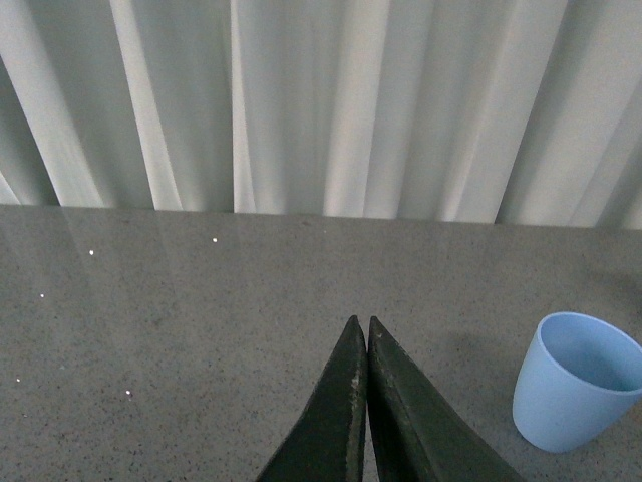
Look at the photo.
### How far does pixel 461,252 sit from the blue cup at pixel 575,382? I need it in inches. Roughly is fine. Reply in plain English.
My estimate is 13 inches.

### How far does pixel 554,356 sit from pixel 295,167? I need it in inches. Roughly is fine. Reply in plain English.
My estimate is 17 inches.

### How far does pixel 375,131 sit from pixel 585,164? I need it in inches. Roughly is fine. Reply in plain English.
My estimate is 12 inches.

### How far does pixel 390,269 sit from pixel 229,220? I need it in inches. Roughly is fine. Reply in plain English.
My estimate is 10 inches.

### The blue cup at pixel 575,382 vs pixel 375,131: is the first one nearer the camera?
Yes.

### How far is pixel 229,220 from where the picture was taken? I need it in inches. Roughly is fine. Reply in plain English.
About 25 inches.

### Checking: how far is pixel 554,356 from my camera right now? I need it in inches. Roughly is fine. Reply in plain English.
That's 13 inches.

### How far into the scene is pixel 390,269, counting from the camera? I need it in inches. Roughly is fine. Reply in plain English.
21 inches or so.

